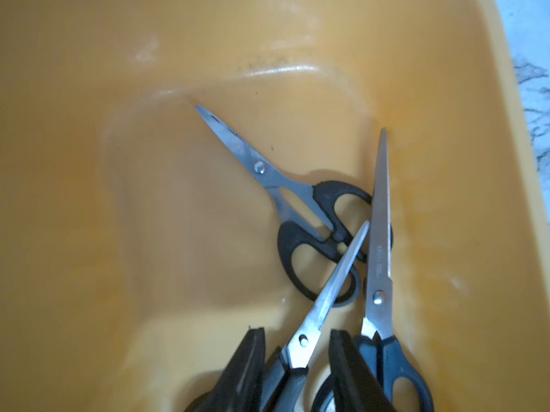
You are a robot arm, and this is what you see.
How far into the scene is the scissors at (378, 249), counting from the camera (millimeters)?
112
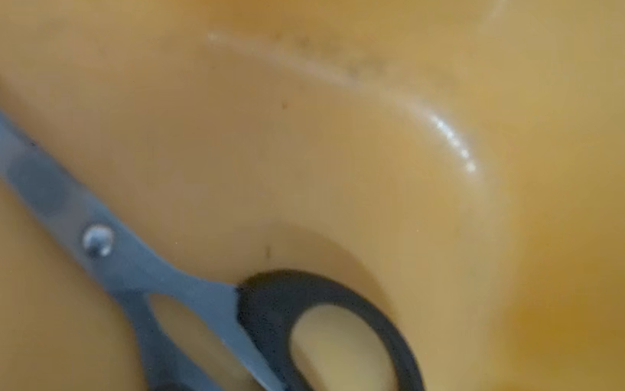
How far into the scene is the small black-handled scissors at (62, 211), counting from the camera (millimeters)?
87
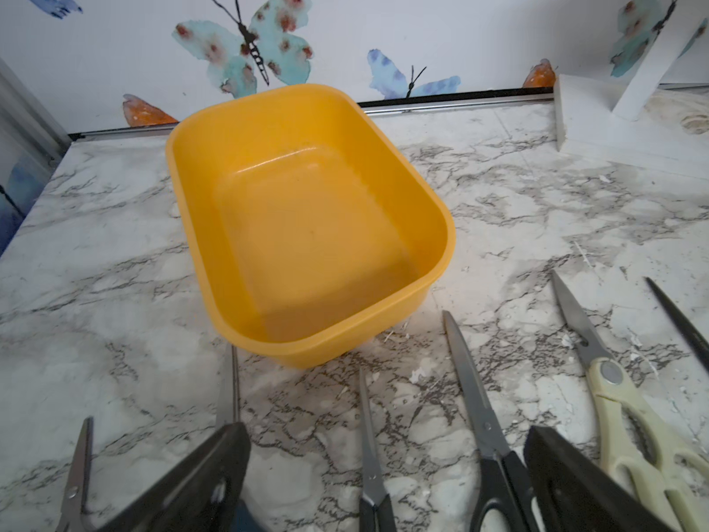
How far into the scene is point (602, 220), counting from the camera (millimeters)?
274
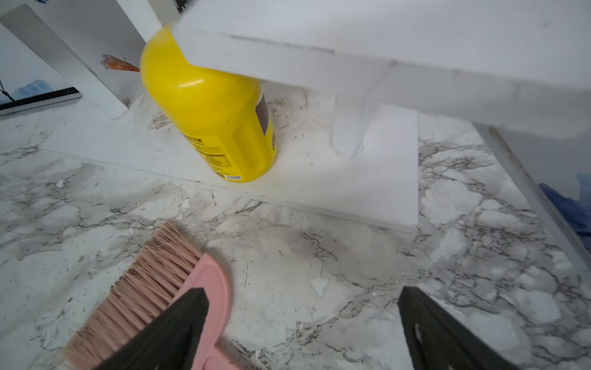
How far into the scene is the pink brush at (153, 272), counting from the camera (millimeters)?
191
